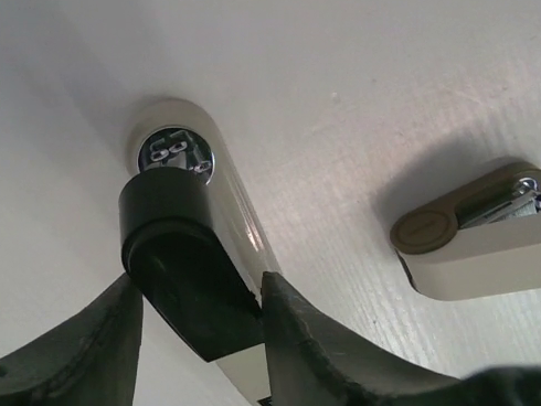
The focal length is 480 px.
Input: Robot, how far forward along the gripper's axis is the beige stapler from your fingertips?
Output: 2.0 cm
Input: Looking at the gripper, is the beige stapler off to its left or its right?
Output: right
